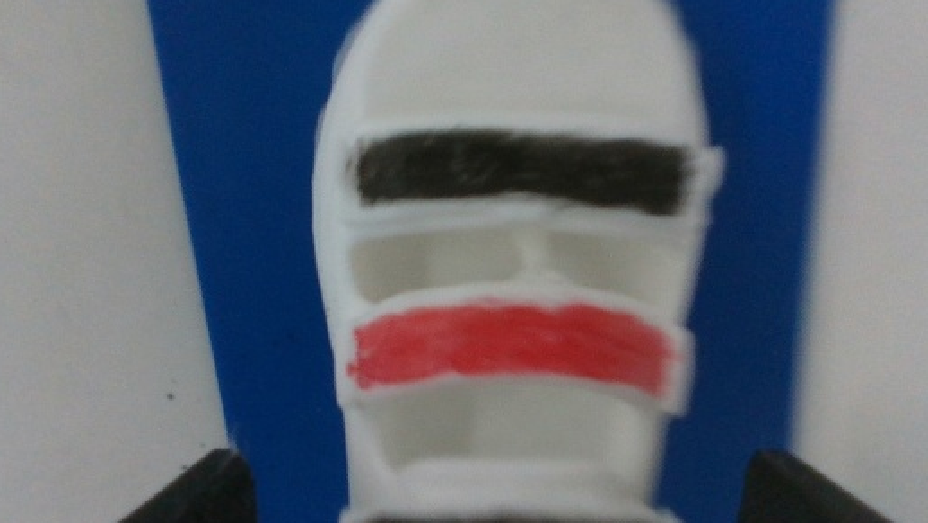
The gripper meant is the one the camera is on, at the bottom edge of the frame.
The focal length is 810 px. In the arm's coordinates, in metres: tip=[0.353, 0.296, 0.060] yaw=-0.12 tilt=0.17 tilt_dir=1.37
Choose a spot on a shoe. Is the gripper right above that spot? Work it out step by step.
Shoe: pixel (507, 239)
Where the gripper would land: (499, 507)
Gap right in the picture ≈ 0.000 m
Gap up in the picture ≈ 0.038 m
Picture right, in the arm's axes = (cos(yaw), sin(yaw)) = (cos(-0.12), sin(-0.12)) = (0.993, -0.120)
Picture up, in the arm's axes = (-sin(yaw), cos(yaw)) = (0.120, 0.993)
Move = gap right × picture right + gap up × picture up = 0.000 × (0.993, -0.120) + 0.038 × (0.120, 0.993) = (0.005, 0.038) m
Target = tip + move = (0.353, 0.296) + (0.005, 0.038) = (0.358, 0.334) m
Length of the move = √(0.005² + 0.038²) = 0.038 m
Lined up (within 0.02 m)? 0.038 ≥ 0.02, so no
